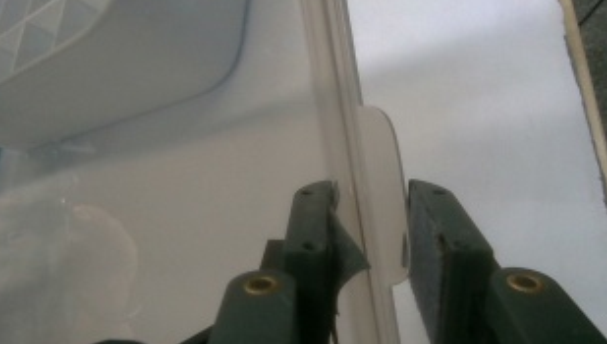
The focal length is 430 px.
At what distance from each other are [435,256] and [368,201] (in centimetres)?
3.4

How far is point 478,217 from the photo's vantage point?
160 mm

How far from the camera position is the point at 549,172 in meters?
0.149

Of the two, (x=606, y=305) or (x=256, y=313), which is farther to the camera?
(x=606, y=305)

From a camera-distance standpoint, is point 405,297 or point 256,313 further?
point 405,297

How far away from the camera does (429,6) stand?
0.648 ft

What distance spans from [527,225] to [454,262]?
0.094 m

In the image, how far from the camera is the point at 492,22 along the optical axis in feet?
0.579

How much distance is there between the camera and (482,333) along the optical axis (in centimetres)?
7.2

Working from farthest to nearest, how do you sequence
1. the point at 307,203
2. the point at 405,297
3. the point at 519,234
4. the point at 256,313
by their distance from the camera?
the point at 405,297
the point at 519,234
the point at 307,203
the point at 256,313

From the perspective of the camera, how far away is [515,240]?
0.490 feet

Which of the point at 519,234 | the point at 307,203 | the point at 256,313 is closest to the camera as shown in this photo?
the point at 256,313

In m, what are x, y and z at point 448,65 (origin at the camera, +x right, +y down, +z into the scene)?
(0.064, -0.046, 0.184)

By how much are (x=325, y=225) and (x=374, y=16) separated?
0.528ft

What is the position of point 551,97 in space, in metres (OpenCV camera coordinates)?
(0.093, -0.028, 0.155)

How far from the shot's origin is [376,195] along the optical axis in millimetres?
111

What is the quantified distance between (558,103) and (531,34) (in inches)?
1.26

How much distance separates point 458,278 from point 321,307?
0.98 inches

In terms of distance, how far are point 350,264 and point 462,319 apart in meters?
0.026

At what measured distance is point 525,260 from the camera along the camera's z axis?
146 mm

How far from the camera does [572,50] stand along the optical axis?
155 millimetres

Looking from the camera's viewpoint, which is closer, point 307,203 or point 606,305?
point 307,203

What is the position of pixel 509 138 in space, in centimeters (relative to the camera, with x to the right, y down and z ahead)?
(8.0, -1.3, 16.1)
